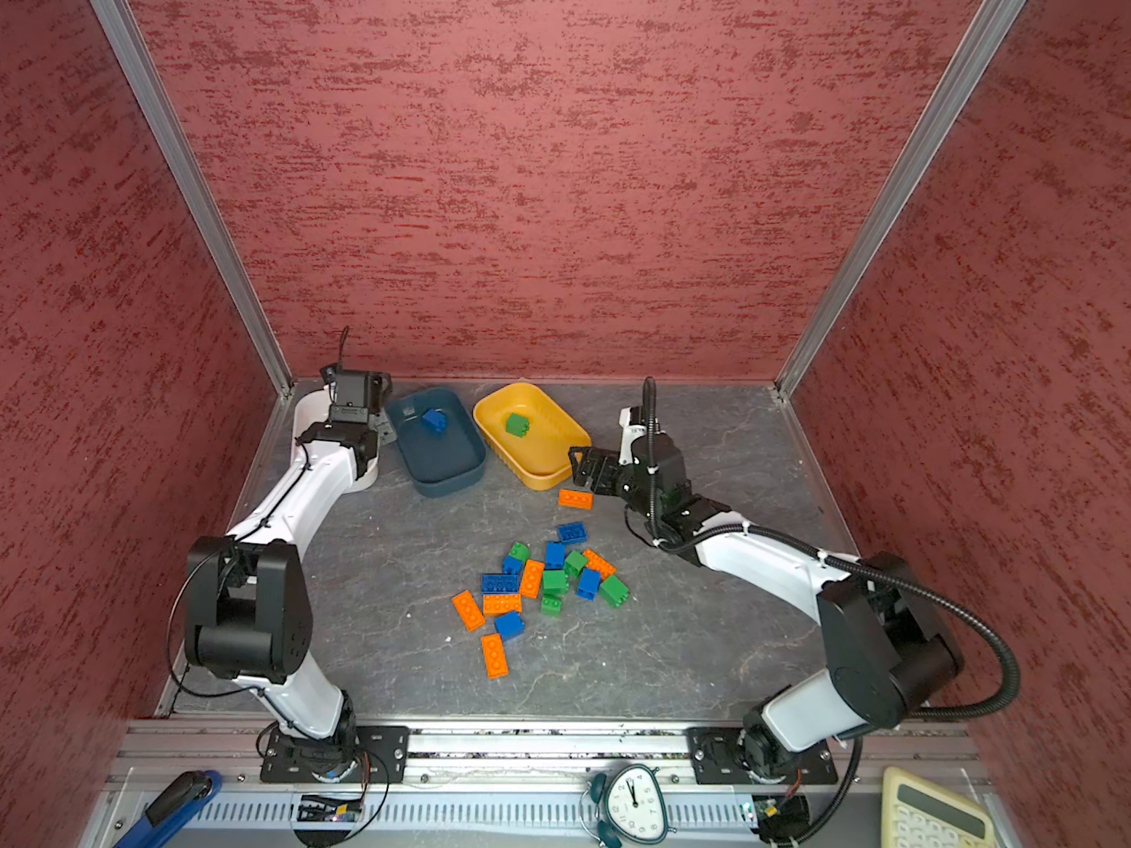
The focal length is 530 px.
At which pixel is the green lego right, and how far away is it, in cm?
(613, 588), 89.9 cm
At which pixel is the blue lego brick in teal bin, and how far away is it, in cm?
(434, 420), 114.5 cm
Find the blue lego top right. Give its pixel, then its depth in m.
(569, 533), 0.975 m
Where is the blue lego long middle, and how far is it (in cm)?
(491, 584), 91.8 cm
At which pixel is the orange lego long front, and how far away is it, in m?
(493, 653), 0.845 m
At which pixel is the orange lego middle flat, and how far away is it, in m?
(494, 604), 0.887 m
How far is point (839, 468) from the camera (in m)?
1.08
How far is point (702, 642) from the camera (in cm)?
86.8
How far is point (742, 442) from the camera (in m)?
1.13
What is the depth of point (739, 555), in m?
0.59
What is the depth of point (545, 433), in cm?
113.0
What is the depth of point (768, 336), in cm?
116.9
